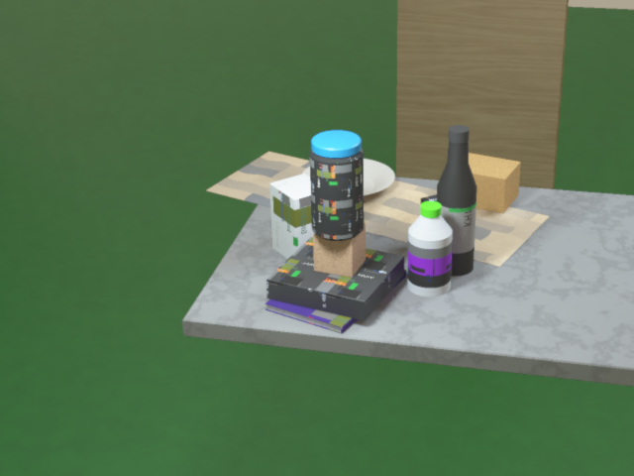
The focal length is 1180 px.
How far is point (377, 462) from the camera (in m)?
2.88
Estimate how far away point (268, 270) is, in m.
1.84
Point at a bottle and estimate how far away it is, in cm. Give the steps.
Location: (459, 200)
Edges: (457, 125), (457, 276)
Span in the image = 276 - 125 = 151 px
Real span ~ 23.7 cm
Distance = focal length * real span / span in the image = 1180 * 23.7 / 151 = 185.2 cm
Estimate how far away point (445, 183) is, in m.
1.75
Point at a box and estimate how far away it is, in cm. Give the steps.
Location: (339, 255)
Edges: (313, 250), (365, 250)
Span in the image = 365 - 313 = 52 px
Real span ~ 7.8 cm
Distance = focal length * real span / span in the image = 1180 * 7.8 / 52 = 177.0 cm
